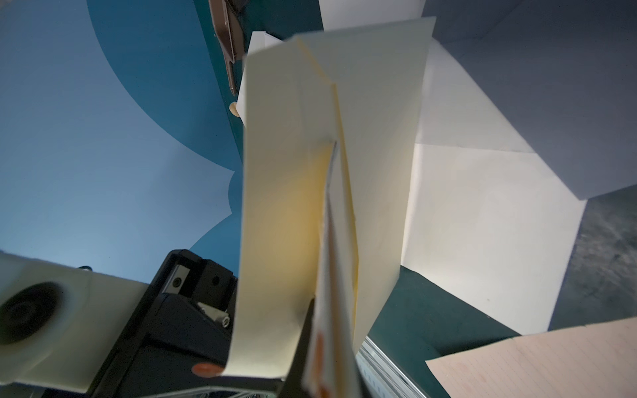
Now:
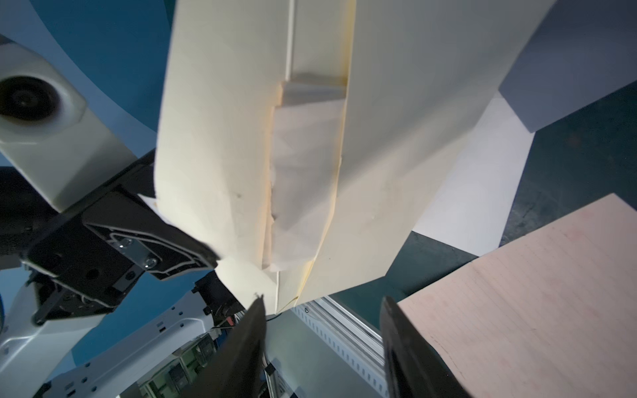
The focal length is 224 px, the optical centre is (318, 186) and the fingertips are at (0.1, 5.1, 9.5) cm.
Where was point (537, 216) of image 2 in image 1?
[601, 305]
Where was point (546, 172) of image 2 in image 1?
[613, 252]
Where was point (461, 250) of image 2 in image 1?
[499, 322]
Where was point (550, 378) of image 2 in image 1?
out of view
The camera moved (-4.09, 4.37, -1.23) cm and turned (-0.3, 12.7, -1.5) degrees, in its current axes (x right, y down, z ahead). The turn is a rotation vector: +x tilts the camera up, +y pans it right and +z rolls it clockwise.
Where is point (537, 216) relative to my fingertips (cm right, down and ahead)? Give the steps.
Same point in image 1: (601, 305)
Lens distortion: small
Corrected for the turn = (601, 305) rotated by (0.3, -12.7, 1.5) degrees = (496, 285)
Shift in y = 285 - 216 = 69 px
Pixels from centre = 285 - 186 = 99 px
Depth = (focal length · move down - pixels from centre · move ahead) / shift = (224 · 4.37 - 99 · (-1.23)) / 69 = (978.88 - (-121.77)) / 69 = 1100.65 / 69 = 16.0 cm
Right of the camera = (x - centre x) · depth / focal length = (537 - 318) · 16.0 / 224 = 15.6 cm
Down from the camera = (y - centre y) · depth / focal length = (216 - 186) · 16.0 / 224 = 2.1 cm
From the fingertips = (right, down, depth) - fingertips = (15.6, 2.1, 16.0) - (0.1, 5.1, 9.5) = (15.5, -3.0, 6.5) cm
Would closing now pinch that exact spot? no
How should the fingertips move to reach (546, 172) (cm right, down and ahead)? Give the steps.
Same point in image 1: (613, 252)
Lens distortion: small
Corrected for the turn = (613, 252) rotated by (0.3, -12.7, 1.5) degrees = (505, 243)
Shift in y = 243 - 172 = 71 px
Pixels from centre = 243 - 186 = 57 px
Depth = (focal length · move down - pixels from centre · move ahead) / shift = (224 · 4.37 - 57 · (-1.23)) / 71 = (978.88 - (-70.11)) / 71 = 1048.99 / 71 = 14.8 cm
Right of the camera = (x - centre x) · depth / focal length = (546 - 318) · 14.8 / 224 = 15.1 cm
Down from the camera = (y - centre y) · depth / focal length = (172 - 186) · 14.8 / 224 = -0.9 cm
From the fingertips = (right, down, depth) - fingertips = (15.1, -0.9, 14.8) - (0.1, 5.1, 9.5) = (15.0, -6.0, 5.3) cm
Would closing now pinch that exact spot? no
